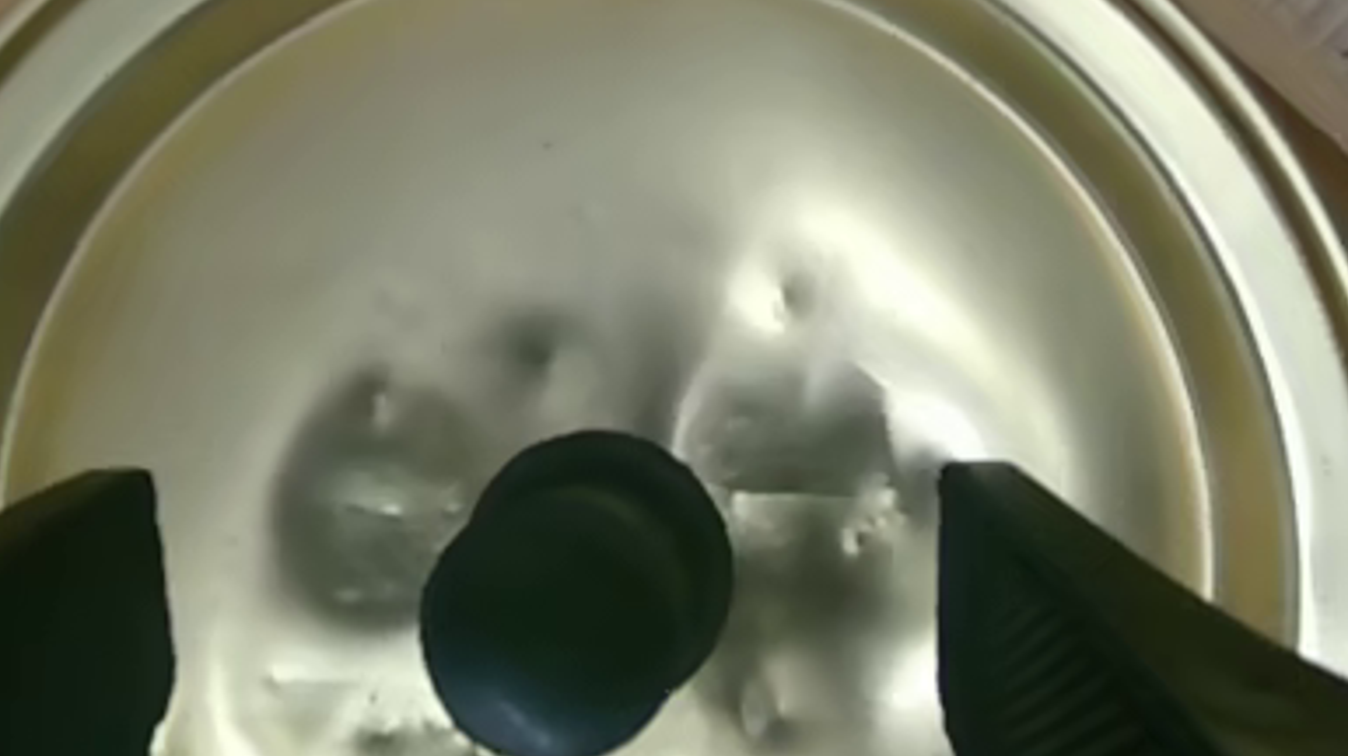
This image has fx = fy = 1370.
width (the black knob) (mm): 25
